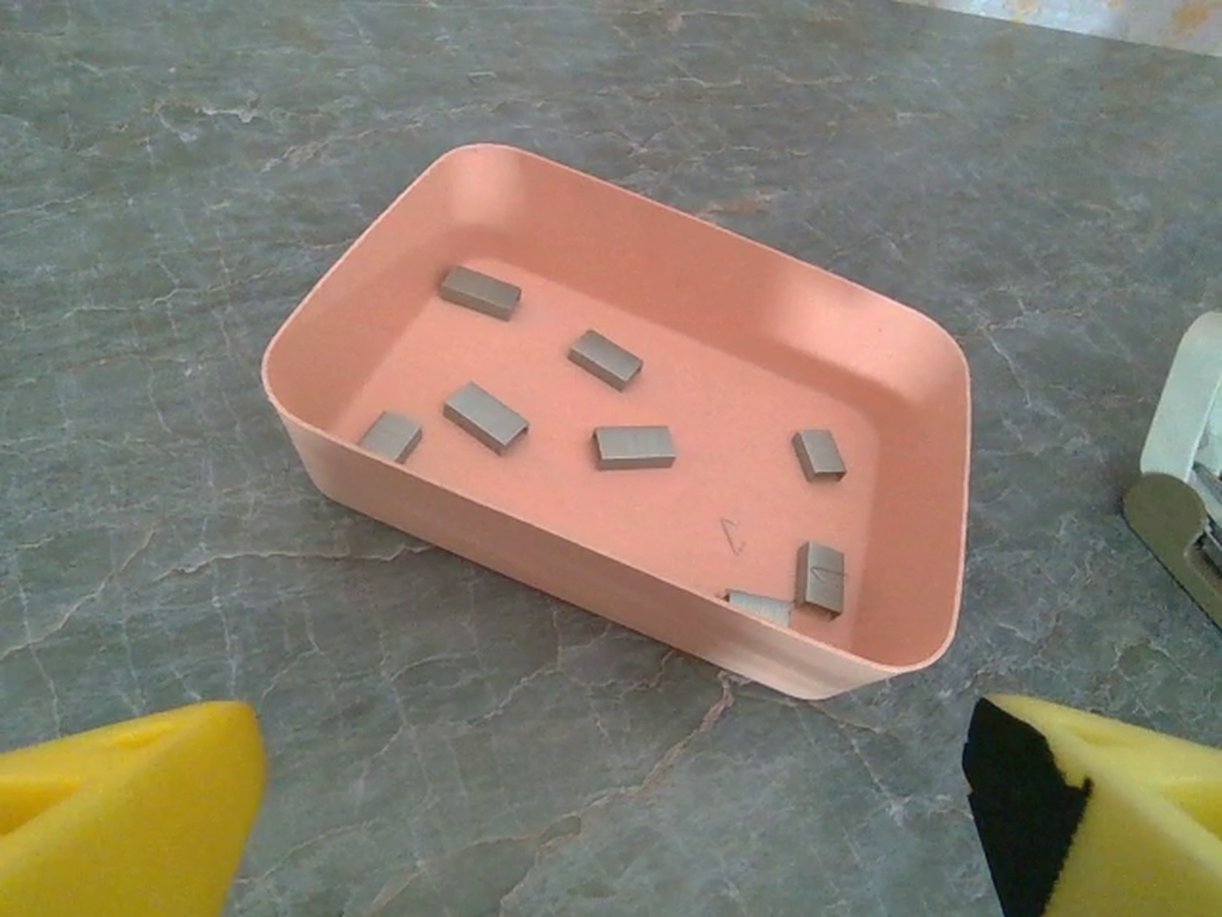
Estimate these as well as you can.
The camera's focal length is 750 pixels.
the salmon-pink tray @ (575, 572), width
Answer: Close to 18.2 centimetres.
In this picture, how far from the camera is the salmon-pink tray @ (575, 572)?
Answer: Maybe 18.4 centimetres.
